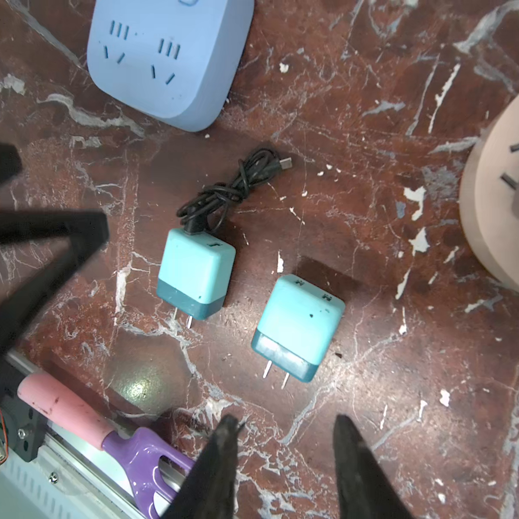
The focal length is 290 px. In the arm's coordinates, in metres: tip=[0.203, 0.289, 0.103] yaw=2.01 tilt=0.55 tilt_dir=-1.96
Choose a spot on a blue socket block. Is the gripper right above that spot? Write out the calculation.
Blue socket block: pixel (302, 312)
Where the gripper would land: (327, 352)
Offset right in the picture: about -0.014 m
Offset up in the picture: about 0.020 m
Picture right, in the arm's axes = (cos(yaw), sin(yaw)) = (cos(2.01), sin(2.01)) = (-0.425, 0.905)
Picture up, in the arm's axes = (-sin(yaw), cos(yaw)) = (-0.905, -0.425)
Move = offset right * picture right + offset up * picture up = -0.014 * (-0.425, 0.905) + 0.020 * (-0.905, -0.425) = (-0.012, -0.021) m
Target = tip + move = (0.203, 0.289) + (-0.012, -0.021) = (0.191, 0.268) m
Length of the move = sqrt((-0.012)^2 + (-0.021)^2) = 0.024 m
Lined up (within 0.02 m)? 0.024 >= 0.02, so no
